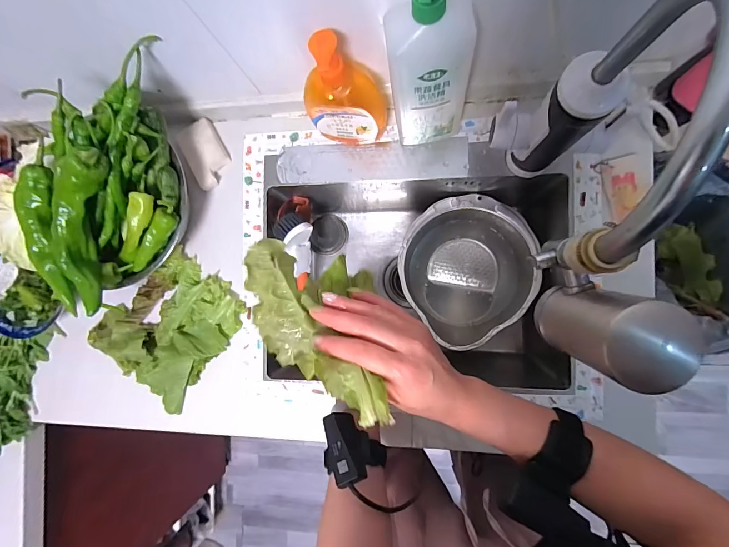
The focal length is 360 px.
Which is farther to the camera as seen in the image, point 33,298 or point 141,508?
point 141,508

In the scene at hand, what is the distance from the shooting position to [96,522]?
78.9 cm

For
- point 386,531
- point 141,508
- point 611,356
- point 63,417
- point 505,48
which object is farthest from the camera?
point 141,508

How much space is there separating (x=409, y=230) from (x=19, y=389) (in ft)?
2.38

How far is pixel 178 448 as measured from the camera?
3.544 ft

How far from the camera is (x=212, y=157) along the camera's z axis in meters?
0.58

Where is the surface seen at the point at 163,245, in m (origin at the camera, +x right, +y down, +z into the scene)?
(-0.290, -0.040, 0.520)

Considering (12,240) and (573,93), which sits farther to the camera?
(12,240)

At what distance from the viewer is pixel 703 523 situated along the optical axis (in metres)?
0.26

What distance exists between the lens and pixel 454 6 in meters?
0.34

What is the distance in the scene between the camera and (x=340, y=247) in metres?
0.75

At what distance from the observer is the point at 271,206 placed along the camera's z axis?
0.59 metres

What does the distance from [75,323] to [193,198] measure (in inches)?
12.20

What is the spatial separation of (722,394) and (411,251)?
1245 millimetres

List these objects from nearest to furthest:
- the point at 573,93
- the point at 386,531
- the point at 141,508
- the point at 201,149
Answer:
1. the point at 573,93
2. the point at 386,531
3. the point at 201,149
4. the point at 141,508

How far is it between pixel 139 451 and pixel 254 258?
0.89 m

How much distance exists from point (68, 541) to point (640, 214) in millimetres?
1062

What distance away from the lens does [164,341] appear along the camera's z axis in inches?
22.64

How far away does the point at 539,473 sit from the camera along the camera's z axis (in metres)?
0.31

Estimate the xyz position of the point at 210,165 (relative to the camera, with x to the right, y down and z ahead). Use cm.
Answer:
(-24.6, -17.2, 57.5)

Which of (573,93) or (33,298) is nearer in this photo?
(573,93)

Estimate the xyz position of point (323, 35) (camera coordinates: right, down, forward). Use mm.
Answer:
(-42, -246, 373)

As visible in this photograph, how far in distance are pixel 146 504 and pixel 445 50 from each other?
1218mm
